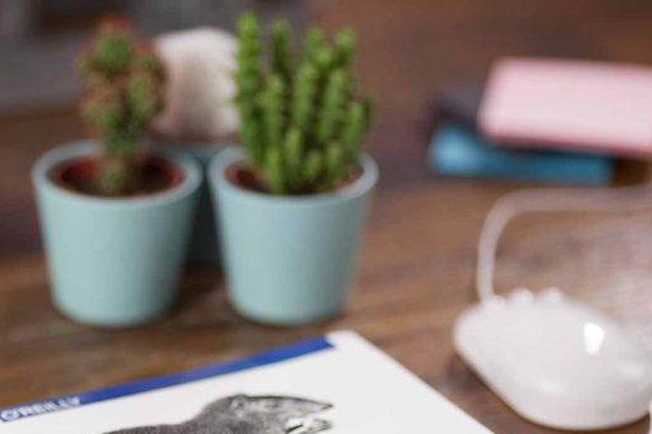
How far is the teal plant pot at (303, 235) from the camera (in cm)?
132.6
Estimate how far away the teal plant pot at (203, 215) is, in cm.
138.9
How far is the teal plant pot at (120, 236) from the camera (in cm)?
132.5
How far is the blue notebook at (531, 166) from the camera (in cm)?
149.8
